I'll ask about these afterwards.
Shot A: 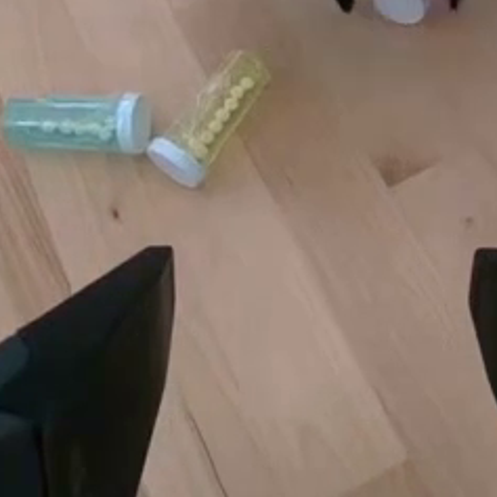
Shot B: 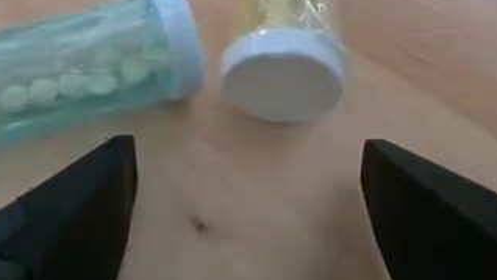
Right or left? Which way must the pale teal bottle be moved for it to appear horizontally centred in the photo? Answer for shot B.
right
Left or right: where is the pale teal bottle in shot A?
left
